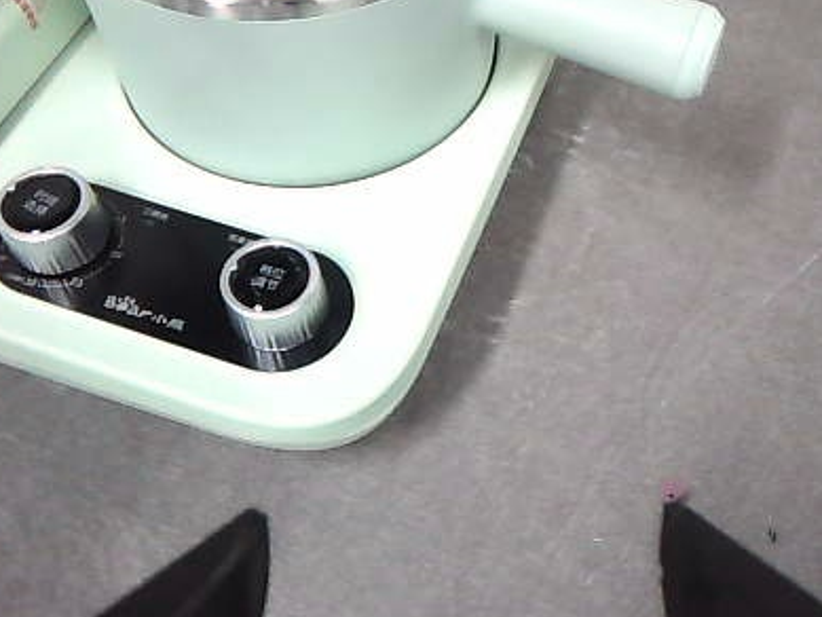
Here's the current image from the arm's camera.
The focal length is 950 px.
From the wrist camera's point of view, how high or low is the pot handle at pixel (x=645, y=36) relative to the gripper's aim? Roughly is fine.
Up by 0.04 m
